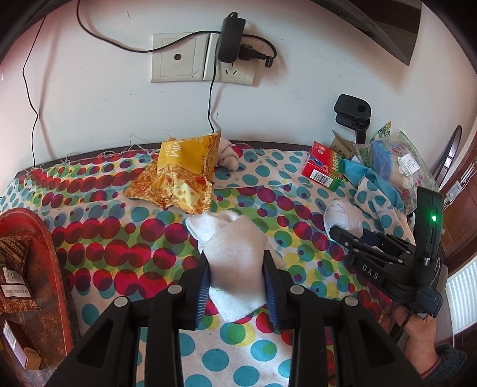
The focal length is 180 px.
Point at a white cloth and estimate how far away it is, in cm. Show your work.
Location: (227, 159)
Endpoints: (226, 168), (231, 142)
Apparent size = sqrt((231 - 226)^2 + (168 - 142)^2) = 26 px
Physical size ≈ 4.1 cm
Distance from the camera = focal length * physical size / apparent size = 180 * 4.1 / 26 = 28.4 cm
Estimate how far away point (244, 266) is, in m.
0.099
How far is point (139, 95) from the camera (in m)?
0.232
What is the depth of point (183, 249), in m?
0.193
